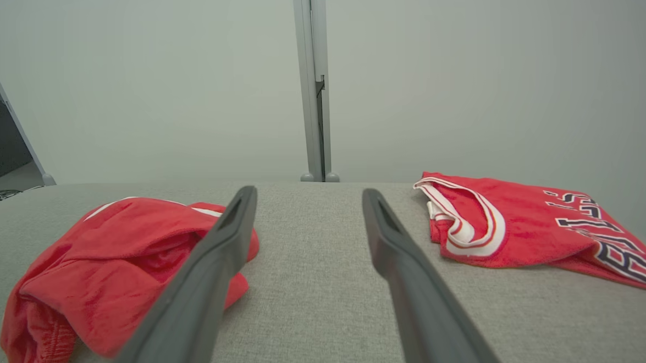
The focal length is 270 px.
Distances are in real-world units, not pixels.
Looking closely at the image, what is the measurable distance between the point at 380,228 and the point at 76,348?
26.9 centimetres

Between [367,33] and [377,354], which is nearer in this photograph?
[377,354]

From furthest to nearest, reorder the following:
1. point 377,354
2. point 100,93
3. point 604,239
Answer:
point 100,93 → point 604,239 → point 377,354

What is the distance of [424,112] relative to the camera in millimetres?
629

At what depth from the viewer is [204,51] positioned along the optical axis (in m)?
0.628

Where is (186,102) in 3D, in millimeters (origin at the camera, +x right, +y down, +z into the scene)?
(-365, -212, 695)

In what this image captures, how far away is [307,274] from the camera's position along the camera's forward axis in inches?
10.05

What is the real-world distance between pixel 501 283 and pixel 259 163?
63.0cm

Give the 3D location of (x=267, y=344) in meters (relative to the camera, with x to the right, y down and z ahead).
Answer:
(-0.042, 0.122, 0.198)

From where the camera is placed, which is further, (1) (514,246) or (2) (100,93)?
(2) (100,93)

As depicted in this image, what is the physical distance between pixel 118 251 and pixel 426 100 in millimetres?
625

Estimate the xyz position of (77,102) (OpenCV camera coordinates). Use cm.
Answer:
(-72.6, -23.5, 73.9)

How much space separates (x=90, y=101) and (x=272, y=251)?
2.713 ft

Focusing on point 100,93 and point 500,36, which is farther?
point 100,93

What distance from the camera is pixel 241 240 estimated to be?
0.268 ft

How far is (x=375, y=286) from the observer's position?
24.1 centimetres

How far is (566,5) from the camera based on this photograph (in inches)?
19.67

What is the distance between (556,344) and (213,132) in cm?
75.6

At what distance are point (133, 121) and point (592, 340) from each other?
3.188ft

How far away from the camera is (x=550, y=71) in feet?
1.821

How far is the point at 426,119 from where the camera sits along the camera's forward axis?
63.7cm

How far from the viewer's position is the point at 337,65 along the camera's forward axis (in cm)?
60.8

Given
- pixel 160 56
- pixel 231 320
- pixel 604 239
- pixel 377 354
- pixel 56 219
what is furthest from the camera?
pixel 160 56
